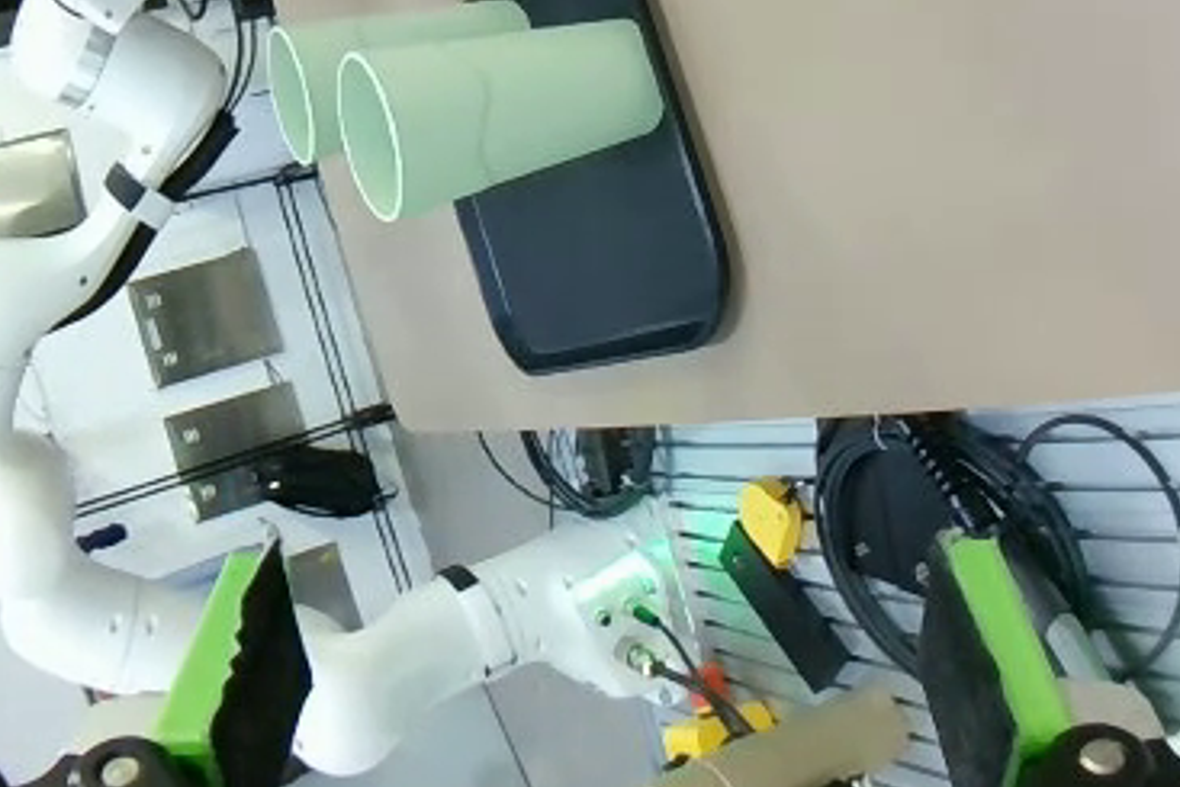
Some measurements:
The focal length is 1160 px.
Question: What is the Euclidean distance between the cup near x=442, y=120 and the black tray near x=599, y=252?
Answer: 21.0 cm.

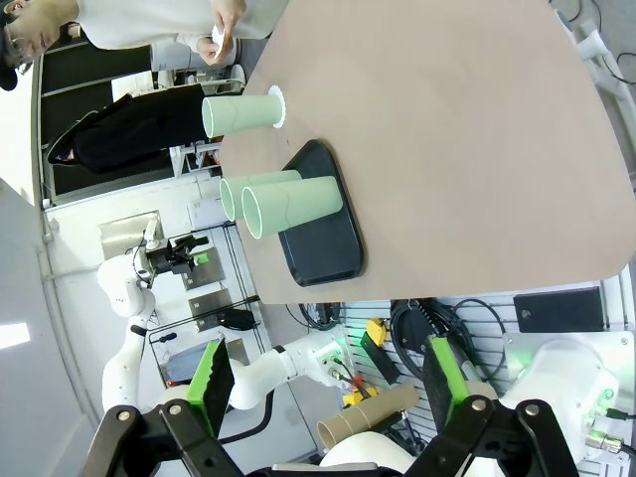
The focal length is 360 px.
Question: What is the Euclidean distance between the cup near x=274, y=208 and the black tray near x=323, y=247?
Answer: 20.9 cm.

